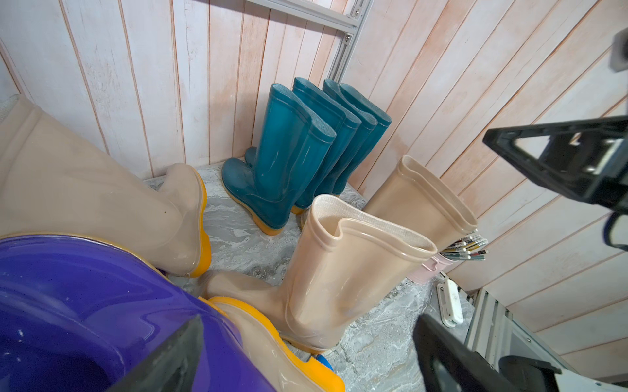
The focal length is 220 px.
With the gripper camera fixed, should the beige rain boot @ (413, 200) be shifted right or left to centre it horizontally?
Left

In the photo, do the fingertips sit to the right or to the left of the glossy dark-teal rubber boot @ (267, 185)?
Right

